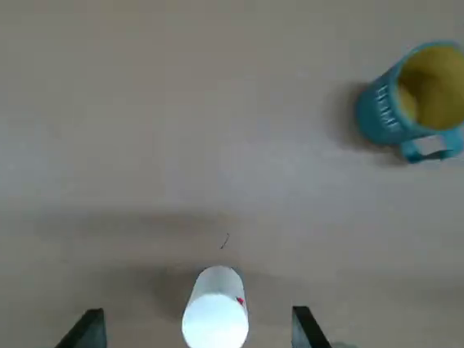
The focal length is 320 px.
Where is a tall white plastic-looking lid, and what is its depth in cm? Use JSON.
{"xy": [215, 326], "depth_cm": 27.4}
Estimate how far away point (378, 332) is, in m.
0.38
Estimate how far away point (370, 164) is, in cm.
37.3
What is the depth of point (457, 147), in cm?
28.9
